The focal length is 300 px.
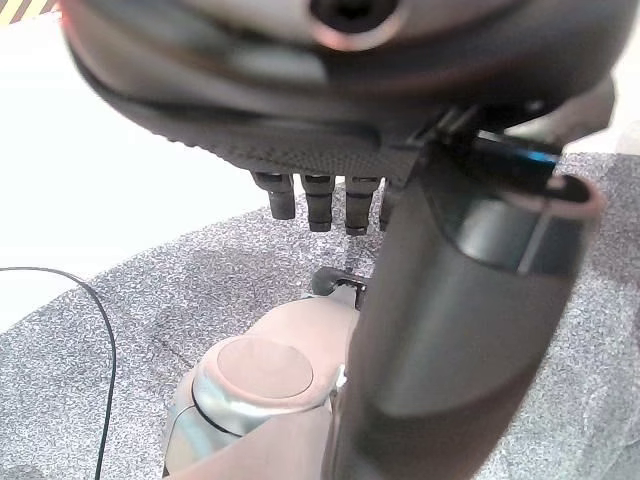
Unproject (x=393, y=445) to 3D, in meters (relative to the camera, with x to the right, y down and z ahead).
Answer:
(0.016, 0.050, 0.080)

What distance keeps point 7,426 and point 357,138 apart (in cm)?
83.6

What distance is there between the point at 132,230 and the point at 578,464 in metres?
0.876

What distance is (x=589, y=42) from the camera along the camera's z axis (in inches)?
1.74

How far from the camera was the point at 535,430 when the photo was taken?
0.525 meters

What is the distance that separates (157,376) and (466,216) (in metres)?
0.623

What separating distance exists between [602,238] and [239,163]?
2.098ft

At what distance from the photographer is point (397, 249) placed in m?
0.070

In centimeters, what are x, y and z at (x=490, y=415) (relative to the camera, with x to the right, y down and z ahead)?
(3.5, 3.7, 6.9)

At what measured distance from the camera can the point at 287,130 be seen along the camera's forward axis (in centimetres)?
6.0

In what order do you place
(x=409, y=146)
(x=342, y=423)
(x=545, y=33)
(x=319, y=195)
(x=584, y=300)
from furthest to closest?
(x=584, y=300) > (x=319, y=195) > (x=342, y=423) > (x=409, y=146) > (x=545, y=33)

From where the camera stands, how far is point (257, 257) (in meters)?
0.529

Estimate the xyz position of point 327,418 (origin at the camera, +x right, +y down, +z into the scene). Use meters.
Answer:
(-0.003, 0.094, 0.172)

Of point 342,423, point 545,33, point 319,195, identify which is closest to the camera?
point 545,33

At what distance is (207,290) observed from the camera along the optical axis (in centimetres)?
53.1

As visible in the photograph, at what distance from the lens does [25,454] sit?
1.772 feet

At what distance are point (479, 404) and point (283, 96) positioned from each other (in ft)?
0.243

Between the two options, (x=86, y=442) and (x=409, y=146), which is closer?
(x=409, y=146)

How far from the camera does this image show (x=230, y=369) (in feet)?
0.582

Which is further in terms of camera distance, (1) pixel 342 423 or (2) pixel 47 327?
(2) pixel 47 327

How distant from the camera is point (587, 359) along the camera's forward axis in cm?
52.0

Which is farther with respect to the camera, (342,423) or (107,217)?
(107,217)

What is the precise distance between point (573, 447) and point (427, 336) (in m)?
0.689
